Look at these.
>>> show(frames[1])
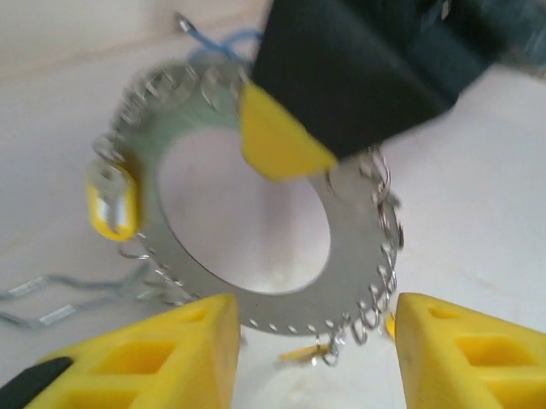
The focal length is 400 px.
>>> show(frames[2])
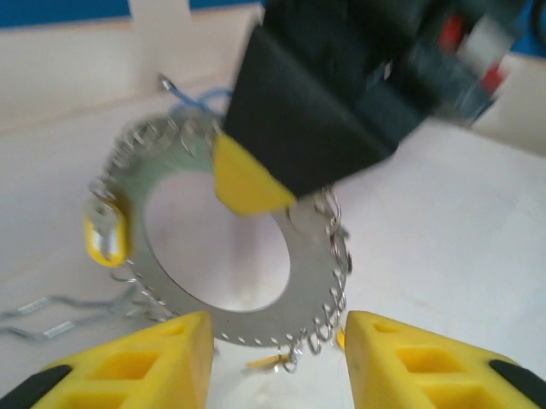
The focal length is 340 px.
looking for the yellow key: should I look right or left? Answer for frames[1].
left
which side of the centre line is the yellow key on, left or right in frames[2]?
left
